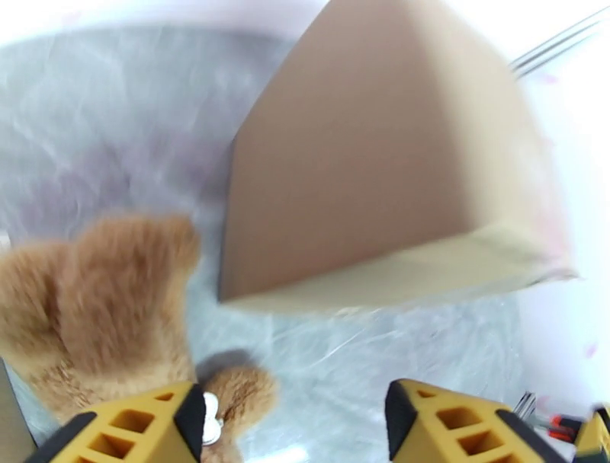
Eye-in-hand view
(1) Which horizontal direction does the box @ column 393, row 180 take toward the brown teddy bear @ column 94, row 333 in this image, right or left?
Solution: left
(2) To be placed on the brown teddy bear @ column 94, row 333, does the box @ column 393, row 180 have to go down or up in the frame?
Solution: down
